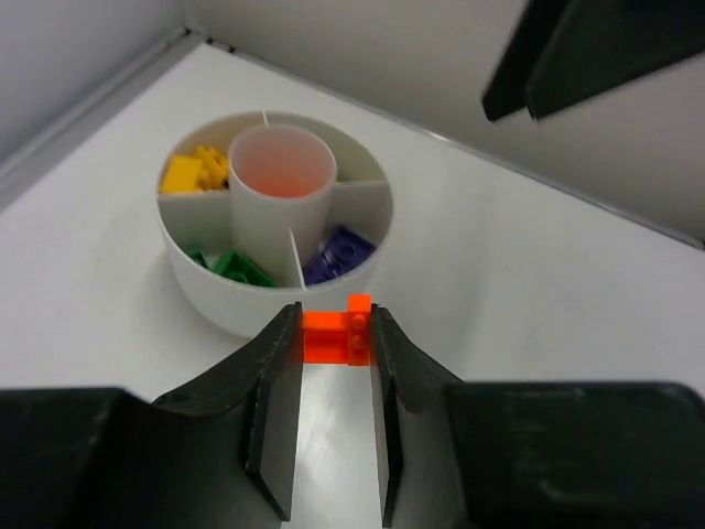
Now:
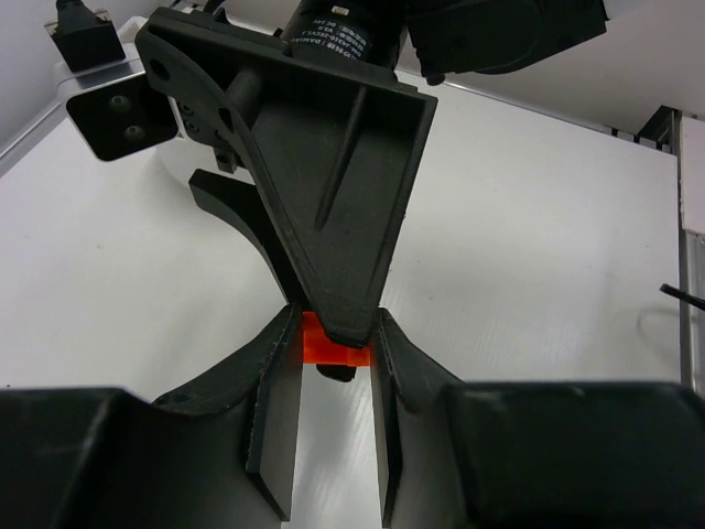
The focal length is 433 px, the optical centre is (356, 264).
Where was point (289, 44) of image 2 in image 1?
moved
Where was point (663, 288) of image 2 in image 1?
out of view
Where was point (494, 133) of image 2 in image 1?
[590, 246]
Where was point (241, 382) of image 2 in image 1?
on the gripper
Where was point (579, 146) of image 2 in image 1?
[686, 267]
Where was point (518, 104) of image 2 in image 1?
[608, 206]
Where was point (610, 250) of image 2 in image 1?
out of view
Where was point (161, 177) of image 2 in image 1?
[167, 295]
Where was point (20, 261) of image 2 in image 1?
out of view
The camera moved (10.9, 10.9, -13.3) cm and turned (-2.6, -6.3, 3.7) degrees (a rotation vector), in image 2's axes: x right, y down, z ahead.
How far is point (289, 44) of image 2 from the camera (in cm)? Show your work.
Same point in image 1: it moved, so can't triangulate
Depth ≈ 14.5 cm
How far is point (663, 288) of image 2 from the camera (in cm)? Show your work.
Same point in image 1: out of view, so can't triangulate
Depth ≈ 41.1 cm
